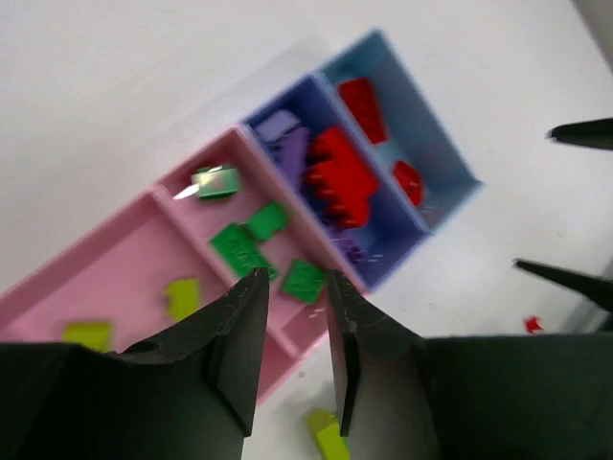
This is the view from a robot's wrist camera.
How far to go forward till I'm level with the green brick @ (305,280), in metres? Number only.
0.099
